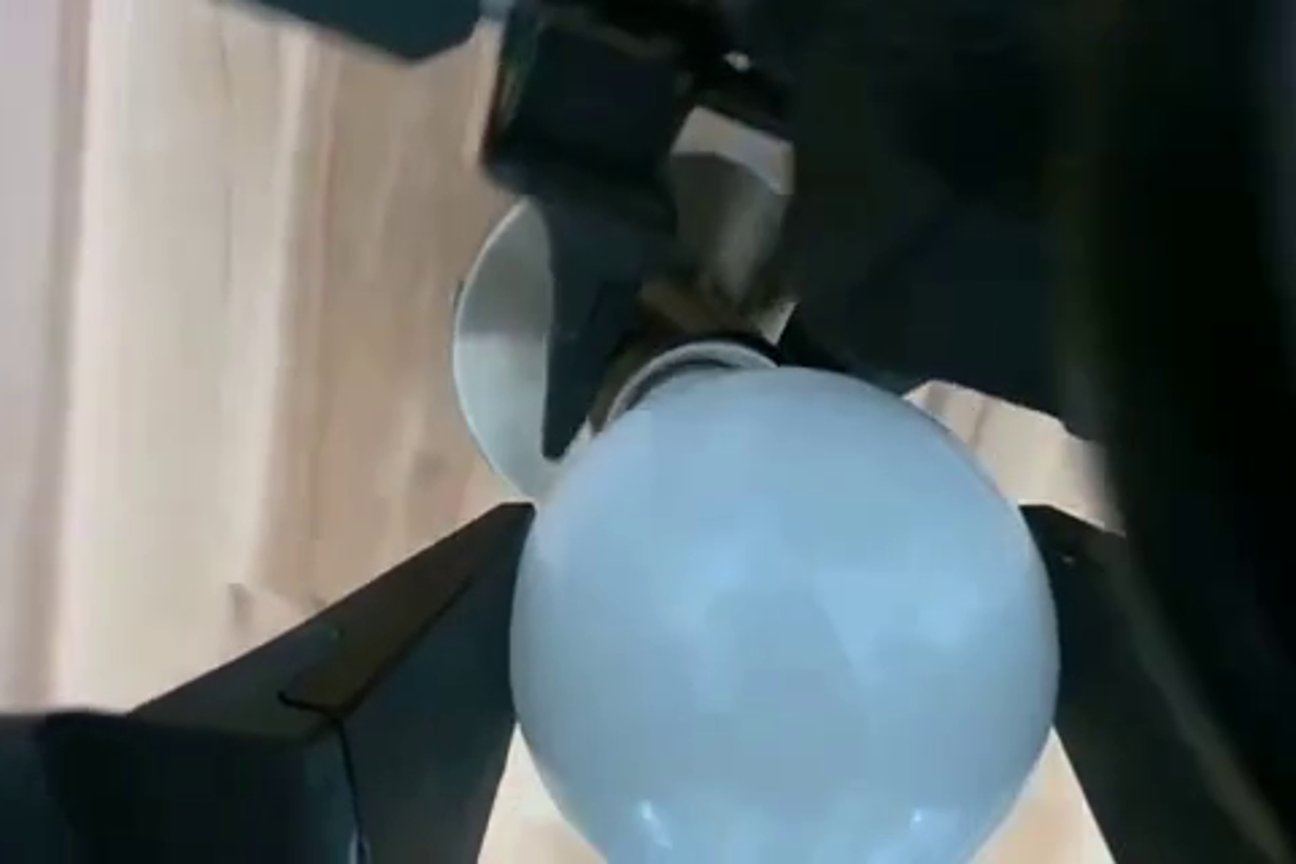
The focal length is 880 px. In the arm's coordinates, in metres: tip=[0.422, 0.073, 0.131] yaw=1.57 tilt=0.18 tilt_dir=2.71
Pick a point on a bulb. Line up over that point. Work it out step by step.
Bulb: at (787, 657)
Where the gripper would land: (787, 533)
Gap right in the image ≈ -0.006 m
Gap up in the image ≈ 0.000 m
Image right, in the arm's axes = (cos(yaw), sin(yaw)) = (cos(1.57), sin(1.57)) = (0.001, 1.000)
Image up, in the arm's axes = (-sin(yaw), cos(yaw)) = (-1.000, 0.001)
Move = gap right × image right + gap up × image up = -0.006 × (0.001, 1.000) + 0.000 × (-1.000, 0.001) = (0.000, -0.006) m
Target = tip + move = (0.422, 0.073) + (0.000, -0.006) = (0.422, 0.067) m
Distance to move = √(0.000² + (-0.006)²) = 0.006 m
Lined up to begin with (within 0.02 m)? 0.006 < 0.02, so yes
